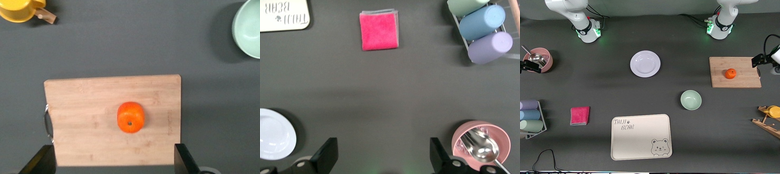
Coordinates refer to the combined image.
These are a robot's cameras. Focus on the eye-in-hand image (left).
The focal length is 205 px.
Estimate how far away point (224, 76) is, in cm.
48.7
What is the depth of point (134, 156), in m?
0.537
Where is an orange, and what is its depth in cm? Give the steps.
Position in the image: (131, 117)
Edges: (131, 101), (131, 133)
Span in pixels = 133 - 101 = 32 px
True span ≈ 7.3 cm
Depth = focal length · true span / span in pixels = 205 · 7.3 / 32 = 46.8 cm
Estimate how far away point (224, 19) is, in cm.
45.7
